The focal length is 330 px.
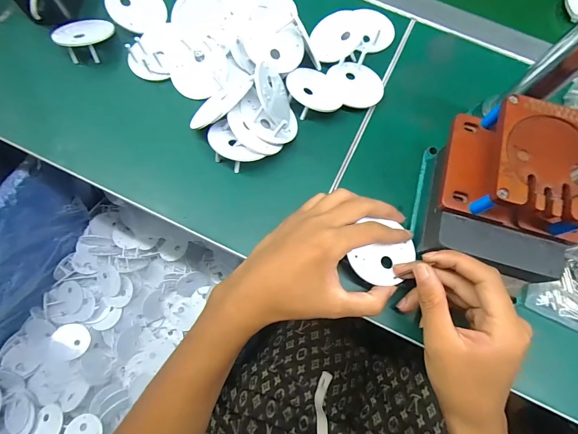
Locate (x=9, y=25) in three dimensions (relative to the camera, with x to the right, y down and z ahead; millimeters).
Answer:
(-326, -223, 386)

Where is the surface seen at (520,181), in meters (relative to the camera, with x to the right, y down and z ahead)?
(0.157, -0.024, 0.224)

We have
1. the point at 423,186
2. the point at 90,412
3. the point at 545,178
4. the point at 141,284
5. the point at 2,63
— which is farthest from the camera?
the point at 141,284

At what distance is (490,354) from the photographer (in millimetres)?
223

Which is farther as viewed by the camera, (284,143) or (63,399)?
(63,399)

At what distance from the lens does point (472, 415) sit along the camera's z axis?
240mm

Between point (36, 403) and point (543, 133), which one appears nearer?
point (543, 133)

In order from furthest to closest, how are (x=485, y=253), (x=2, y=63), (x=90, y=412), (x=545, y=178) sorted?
(x=90, y=412)
(x=2, y=63)
(x=485, y=253)
(x=545, y=178)

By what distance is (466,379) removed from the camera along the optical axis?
23.5 cm

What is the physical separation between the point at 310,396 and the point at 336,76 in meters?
0.387

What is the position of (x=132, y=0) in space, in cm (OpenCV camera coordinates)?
(-17.6, -24.4, 37.2)

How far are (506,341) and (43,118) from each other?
1.531ft

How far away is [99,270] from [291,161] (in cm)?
50.3

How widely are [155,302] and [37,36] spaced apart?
1.506 feet

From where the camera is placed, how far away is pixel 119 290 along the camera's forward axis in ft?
2.041

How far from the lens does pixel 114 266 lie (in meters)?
0.635

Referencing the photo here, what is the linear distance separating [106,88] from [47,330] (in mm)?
480

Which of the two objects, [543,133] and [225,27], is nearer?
[543,133]

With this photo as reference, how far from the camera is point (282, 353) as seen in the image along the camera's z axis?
0.462 metres

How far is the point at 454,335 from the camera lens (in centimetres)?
23.9

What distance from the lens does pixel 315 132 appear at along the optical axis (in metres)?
0.348

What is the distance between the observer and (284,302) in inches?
10.23

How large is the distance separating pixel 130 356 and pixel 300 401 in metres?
0.379
